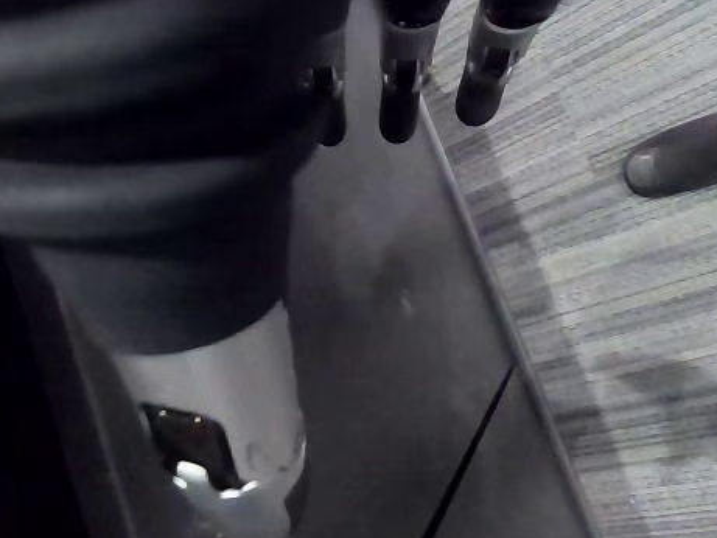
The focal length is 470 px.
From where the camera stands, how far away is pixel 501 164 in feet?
1.956

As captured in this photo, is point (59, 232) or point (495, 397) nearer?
point (59, 232)

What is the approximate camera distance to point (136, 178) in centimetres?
4.8

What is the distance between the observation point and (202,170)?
51mm

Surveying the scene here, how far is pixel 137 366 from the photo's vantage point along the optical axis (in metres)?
0.061

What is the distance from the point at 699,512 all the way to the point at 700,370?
15.6 centimetres

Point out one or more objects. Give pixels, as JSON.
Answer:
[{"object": "dark cabinet", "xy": [431, 328]}]

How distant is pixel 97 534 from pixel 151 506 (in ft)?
0.034

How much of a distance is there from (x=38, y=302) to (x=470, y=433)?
0.694 ft

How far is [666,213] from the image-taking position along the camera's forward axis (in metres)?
0.528

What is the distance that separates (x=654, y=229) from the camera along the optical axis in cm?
53.4

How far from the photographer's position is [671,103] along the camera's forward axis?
1.689 feet

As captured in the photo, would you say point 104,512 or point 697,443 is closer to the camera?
point 104,512

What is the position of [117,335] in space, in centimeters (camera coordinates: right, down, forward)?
(-3.1, 0.8, 5.9)

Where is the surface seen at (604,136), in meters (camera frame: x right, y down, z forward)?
(0.276, -0.151, 0.546)

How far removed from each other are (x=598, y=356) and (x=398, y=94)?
52.1 centimetres

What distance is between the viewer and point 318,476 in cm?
12.9

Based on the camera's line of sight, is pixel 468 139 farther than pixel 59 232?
Yes
